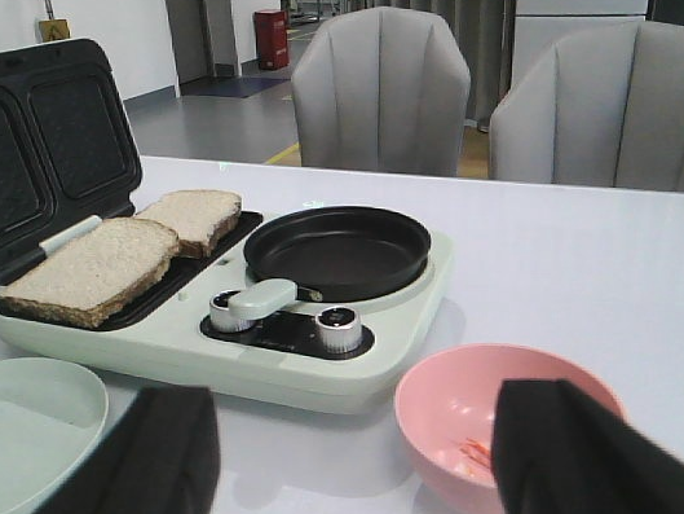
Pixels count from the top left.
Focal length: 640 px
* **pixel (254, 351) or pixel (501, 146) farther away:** pixel (501, 146)
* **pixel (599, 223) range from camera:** 76.0 centimetres
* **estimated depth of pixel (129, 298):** 50.3 centimetres
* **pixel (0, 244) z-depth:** 55.2 centimetres
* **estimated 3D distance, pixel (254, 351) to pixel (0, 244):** 27.0 centimetres
